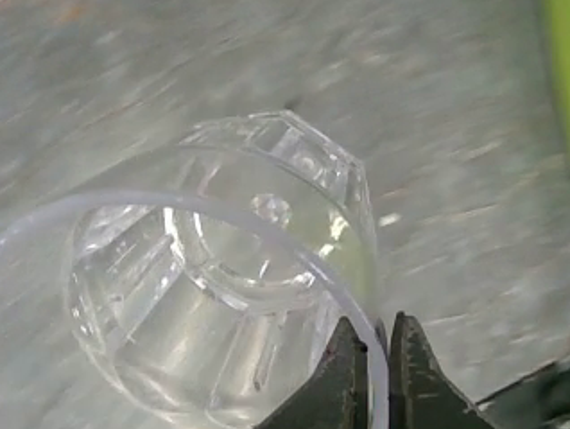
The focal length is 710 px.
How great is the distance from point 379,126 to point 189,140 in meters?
0.124

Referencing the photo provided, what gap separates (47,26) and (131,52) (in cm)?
4.0

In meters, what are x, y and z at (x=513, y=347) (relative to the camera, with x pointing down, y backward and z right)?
(0.100, -0.507, 0.171)

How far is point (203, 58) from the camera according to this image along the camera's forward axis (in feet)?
1.275

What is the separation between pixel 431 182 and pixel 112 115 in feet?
0.676

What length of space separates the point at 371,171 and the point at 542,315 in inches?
7.62

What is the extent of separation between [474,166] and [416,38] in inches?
3.79

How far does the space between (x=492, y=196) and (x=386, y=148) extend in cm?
9.8

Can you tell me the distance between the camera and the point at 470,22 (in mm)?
468

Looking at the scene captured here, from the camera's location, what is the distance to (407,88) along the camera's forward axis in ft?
1.472

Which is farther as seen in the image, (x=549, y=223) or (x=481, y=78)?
(x=549, y=223)

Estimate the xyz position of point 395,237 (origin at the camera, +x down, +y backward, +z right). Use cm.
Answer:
(1.5, -45.2, 7.2)

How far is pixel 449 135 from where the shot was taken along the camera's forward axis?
0.467 meters

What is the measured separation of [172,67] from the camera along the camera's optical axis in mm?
382

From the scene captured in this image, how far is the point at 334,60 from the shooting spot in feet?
1.392

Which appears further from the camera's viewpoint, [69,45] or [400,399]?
[69,45]

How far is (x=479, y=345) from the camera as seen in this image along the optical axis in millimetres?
491

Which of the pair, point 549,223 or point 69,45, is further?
point 549,223

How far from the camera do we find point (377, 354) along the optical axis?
0.119 meters

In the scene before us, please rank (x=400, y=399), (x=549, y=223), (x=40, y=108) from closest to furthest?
(x=400, y=399), (x=40, y=108), (x=549, y=223)

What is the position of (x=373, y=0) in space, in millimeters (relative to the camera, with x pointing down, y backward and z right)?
(-131, -433, 55)

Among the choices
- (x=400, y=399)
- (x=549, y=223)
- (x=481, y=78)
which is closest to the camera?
(x=400, y=399)

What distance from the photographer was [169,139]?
383 mm
